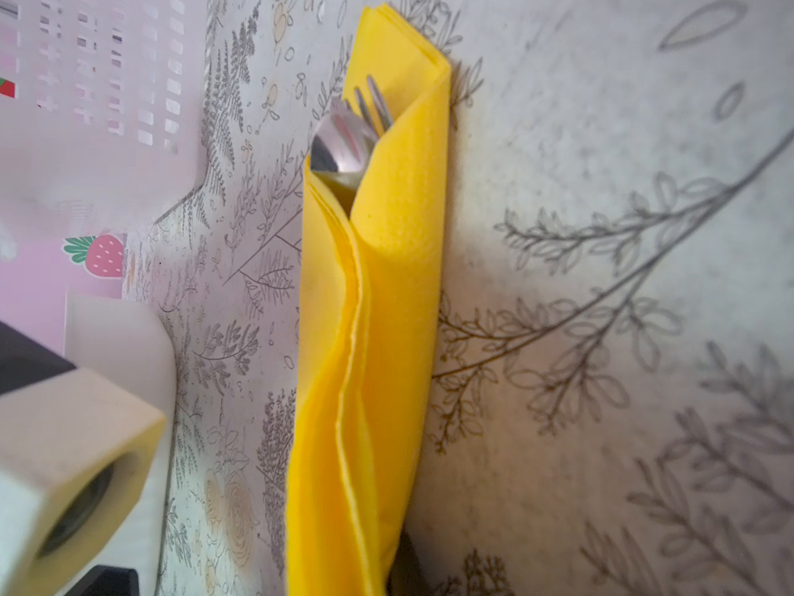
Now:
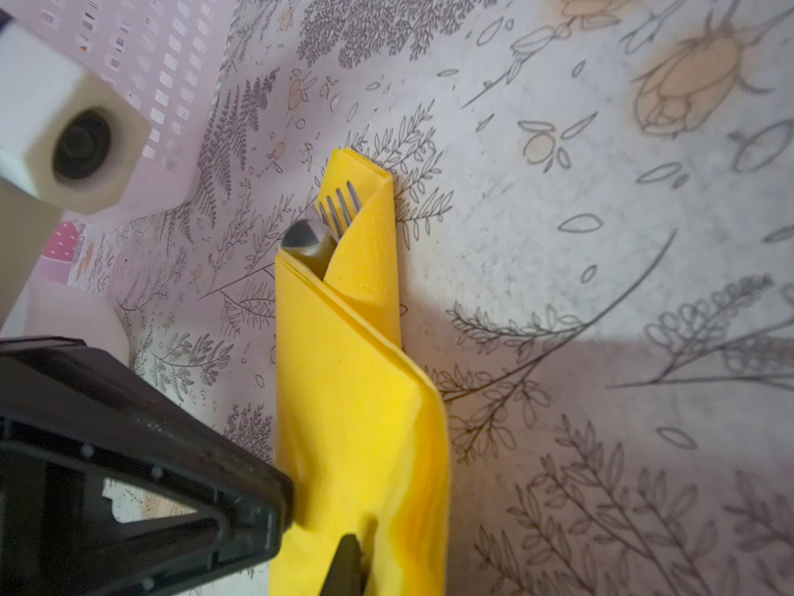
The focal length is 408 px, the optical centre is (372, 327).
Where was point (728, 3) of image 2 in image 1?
out of view
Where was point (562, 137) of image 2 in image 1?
out of view
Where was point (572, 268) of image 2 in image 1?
[695, 102]
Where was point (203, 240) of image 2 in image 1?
[217, 222]
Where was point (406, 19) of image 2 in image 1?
out of view
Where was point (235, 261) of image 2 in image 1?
[248, 234]
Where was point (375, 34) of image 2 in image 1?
out of view
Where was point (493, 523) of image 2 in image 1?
[606, 518]
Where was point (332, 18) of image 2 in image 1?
out of view
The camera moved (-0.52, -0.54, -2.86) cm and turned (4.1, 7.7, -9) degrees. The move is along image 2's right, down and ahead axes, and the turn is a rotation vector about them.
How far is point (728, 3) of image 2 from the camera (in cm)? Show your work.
Match in image 1: out of view, so can't triangulate
Depth by eye ~ 7.9 cm
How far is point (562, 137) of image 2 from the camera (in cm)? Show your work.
Match in image 1: out of view, so can't triangulate
Depth by eye ~ 9.8 cm
